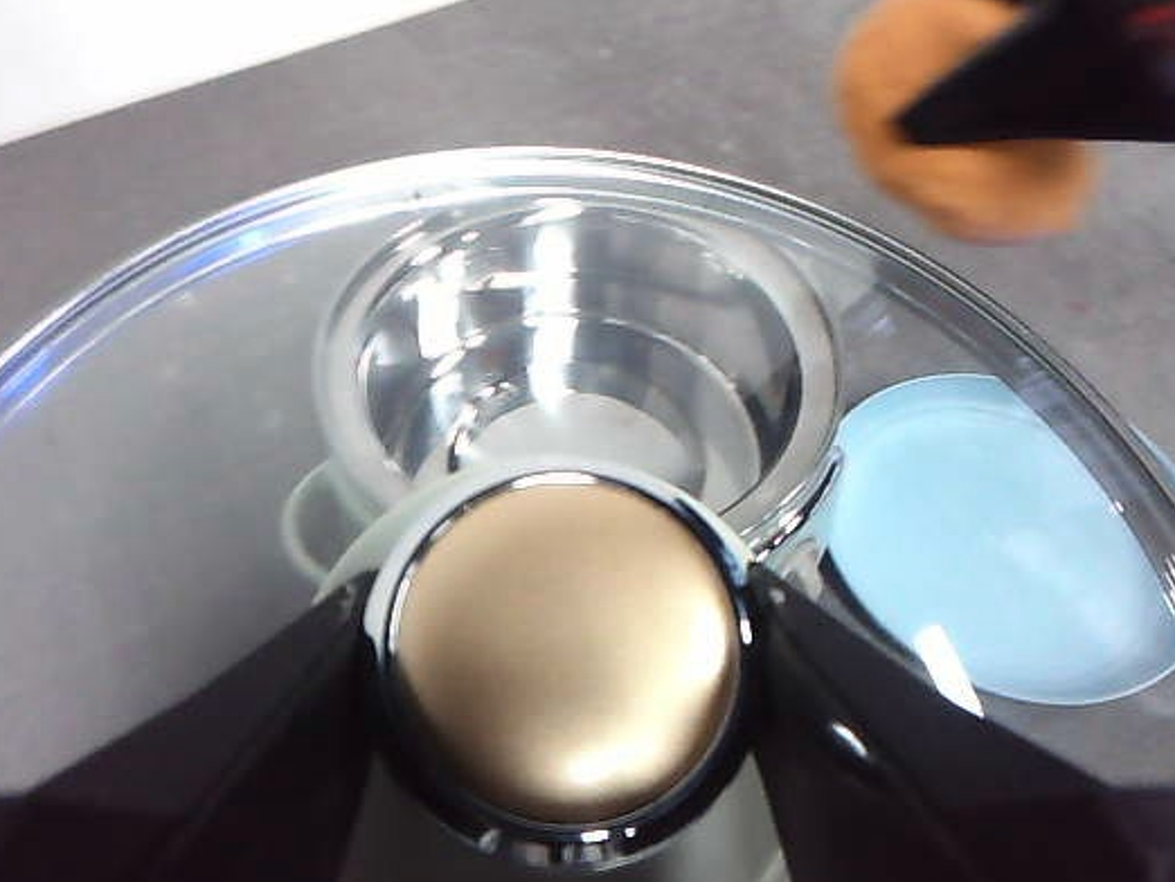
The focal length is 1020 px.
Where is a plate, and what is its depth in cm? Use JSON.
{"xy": [996, 552], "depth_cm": 54.7}
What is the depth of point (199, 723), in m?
0.090
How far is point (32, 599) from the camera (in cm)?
53.7
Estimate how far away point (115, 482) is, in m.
0.585
